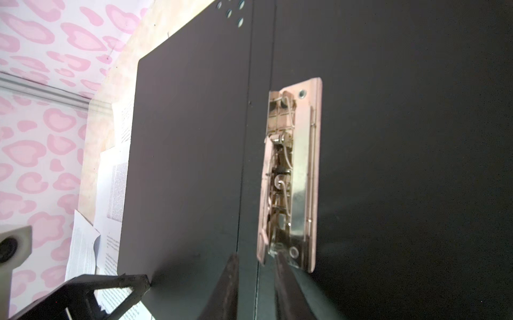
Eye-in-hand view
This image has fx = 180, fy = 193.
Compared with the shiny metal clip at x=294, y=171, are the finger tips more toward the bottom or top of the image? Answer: bottom
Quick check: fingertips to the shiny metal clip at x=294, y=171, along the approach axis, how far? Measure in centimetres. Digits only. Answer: 2.7
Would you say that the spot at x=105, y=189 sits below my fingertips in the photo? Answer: no
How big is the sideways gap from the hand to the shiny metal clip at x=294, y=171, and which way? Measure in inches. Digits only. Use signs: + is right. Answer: 0.9
